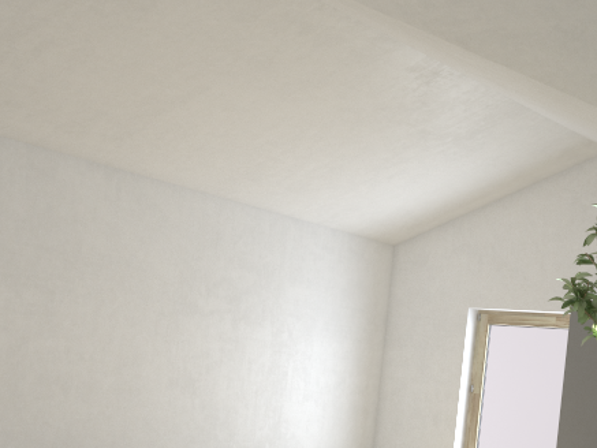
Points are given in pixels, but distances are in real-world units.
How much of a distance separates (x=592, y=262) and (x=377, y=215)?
8.16m

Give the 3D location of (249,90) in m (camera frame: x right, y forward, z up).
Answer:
(-0.36, 9.09, 0.96)

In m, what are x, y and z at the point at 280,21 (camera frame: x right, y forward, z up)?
(-0.11, 8.28, 1.32)

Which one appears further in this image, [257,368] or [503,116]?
[257,368]

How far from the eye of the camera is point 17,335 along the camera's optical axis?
9075 millimetres

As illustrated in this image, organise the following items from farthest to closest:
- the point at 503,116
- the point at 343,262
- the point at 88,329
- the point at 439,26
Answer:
the point at 343,262
the point at 503,116
the point at 88,329
the point at 439,26

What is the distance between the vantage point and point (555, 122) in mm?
10643

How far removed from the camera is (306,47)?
28.4 ft

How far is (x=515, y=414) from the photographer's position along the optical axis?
1182cm

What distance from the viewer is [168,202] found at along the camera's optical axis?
33.8 feet

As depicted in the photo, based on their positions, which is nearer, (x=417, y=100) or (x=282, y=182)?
(x=417, y=100)

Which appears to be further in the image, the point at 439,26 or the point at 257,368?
the point at 257,368

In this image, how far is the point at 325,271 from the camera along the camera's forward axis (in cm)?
1195

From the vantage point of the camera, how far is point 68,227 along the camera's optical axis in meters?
9.48

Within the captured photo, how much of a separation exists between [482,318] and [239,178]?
322cm

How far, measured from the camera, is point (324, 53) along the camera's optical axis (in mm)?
8794

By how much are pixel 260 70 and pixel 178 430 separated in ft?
10.9

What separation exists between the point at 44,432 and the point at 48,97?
254cm

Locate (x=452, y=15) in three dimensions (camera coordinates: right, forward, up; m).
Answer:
(0.84, 6.77, 1.11)

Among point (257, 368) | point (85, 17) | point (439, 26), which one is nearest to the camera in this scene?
point (439, 26)

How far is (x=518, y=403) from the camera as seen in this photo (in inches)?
466

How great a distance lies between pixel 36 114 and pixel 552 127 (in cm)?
450

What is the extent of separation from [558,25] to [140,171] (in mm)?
4417
